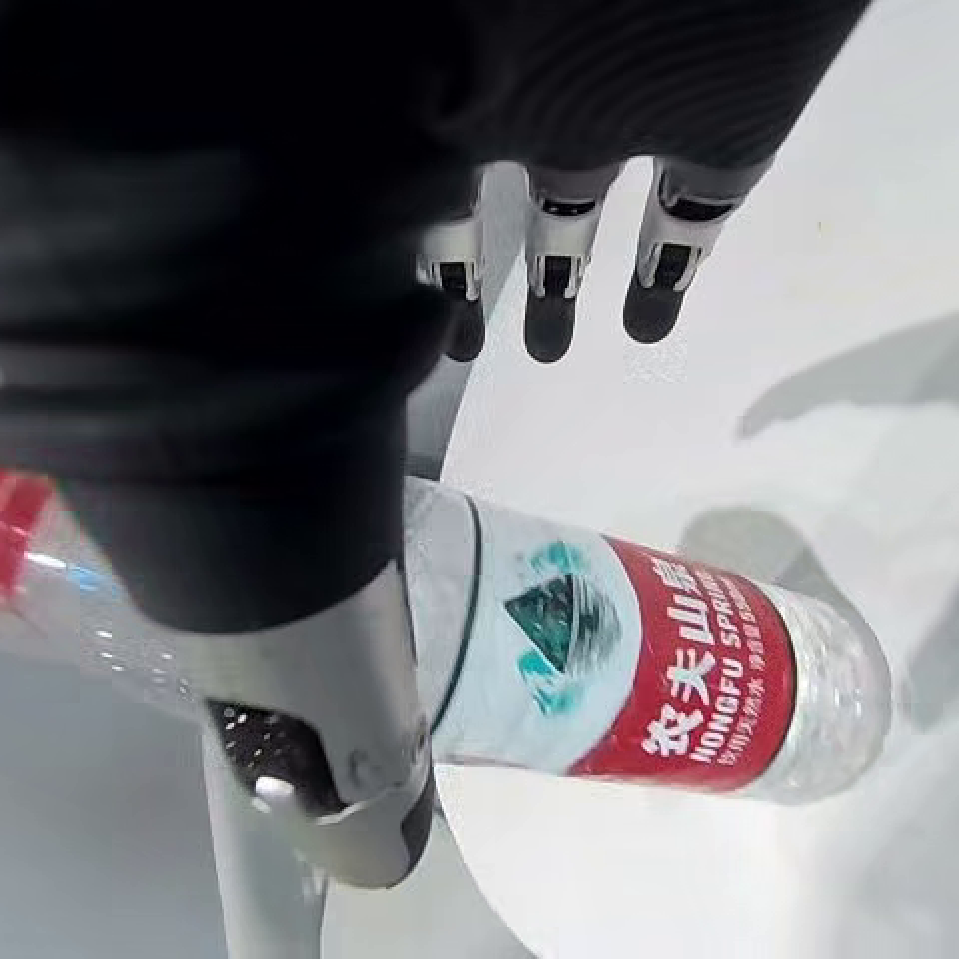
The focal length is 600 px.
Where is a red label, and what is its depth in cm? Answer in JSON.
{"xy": [702, 724], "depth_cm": 13.1}
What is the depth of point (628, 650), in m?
0.125
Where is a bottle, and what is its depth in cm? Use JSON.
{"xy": [582, 654], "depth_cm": 12.1}
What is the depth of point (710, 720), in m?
0.131
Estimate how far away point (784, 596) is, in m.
0.152
